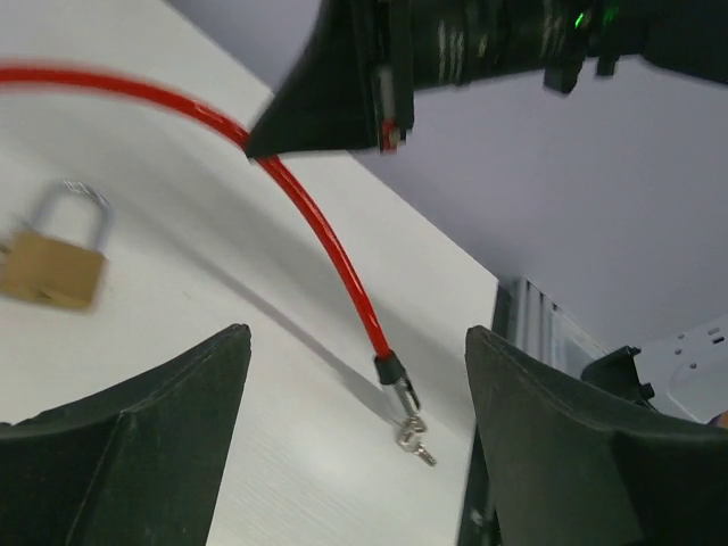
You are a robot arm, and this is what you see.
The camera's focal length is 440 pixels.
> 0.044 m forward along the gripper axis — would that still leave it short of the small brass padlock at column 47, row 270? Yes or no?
Yes
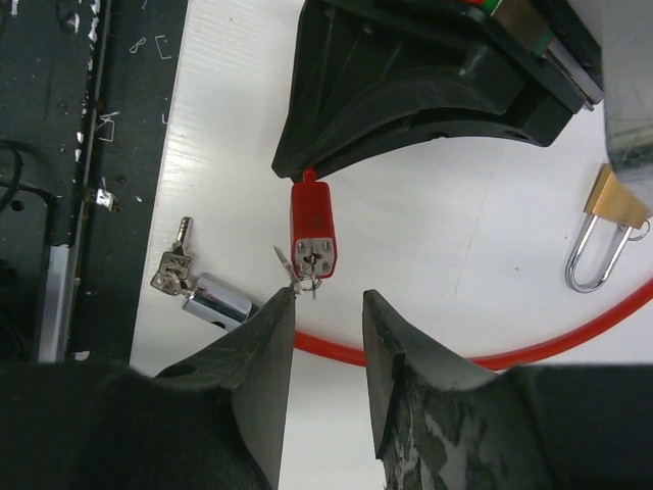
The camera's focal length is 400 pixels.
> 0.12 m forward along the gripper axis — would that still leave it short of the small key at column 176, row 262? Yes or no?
No
